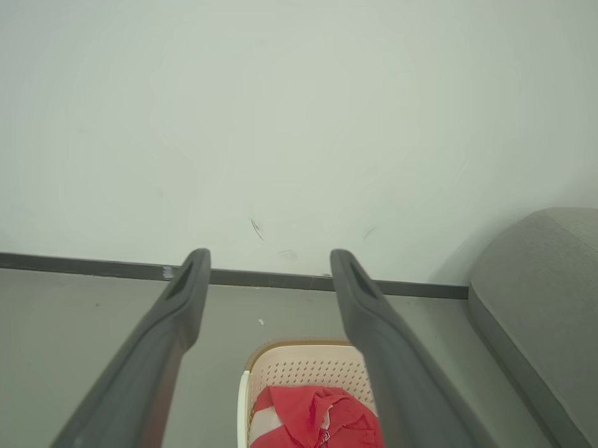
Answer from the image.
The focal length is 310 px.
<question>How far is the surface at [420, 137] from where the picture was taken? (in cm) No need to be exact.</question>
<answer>Close to 59 centimeters.</answer>
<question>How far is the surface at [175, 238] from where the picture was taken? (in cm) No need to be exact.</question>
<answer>Close to 66 centimeters.</answer>
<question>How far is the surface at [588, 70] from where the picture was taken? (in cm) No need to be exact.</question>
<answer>Close to 54 centimeters.</answer>
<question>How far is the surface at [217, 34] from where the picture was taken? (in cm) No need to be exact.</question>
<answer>Close to 45 centimeters.</answer>
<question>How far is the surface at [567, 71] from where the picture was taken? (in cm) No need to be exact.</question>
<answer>Close to 53 centimeters.</answer>
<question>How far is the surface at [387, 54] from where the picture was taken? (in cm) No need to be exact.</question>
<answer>Close to 50 centimeters.</answer>
